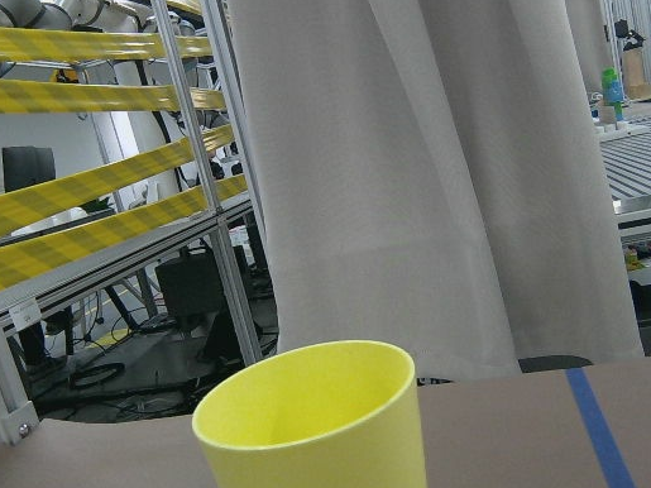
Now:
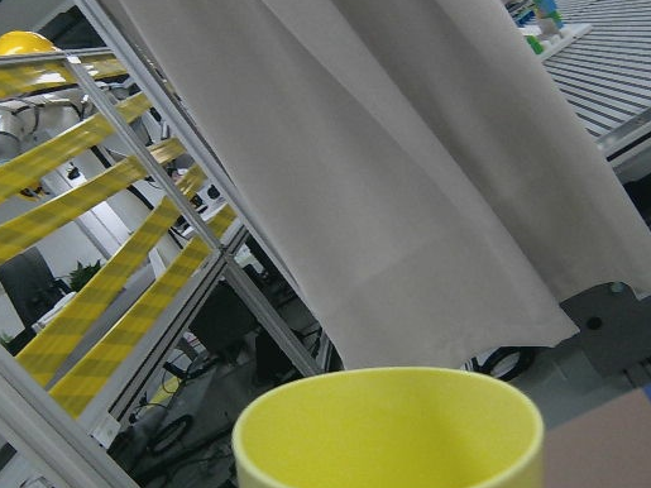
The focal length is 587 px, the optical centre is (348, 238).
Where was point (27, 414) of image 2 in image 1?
out of view
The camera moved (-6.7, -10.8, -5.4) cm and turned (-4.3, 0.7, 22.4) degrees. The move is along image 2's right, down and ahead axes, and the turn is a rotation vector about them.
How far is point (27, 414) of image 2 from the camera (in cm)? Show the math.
In image 1: out of view, so can't triangulate
Depth: about 59.5 cm
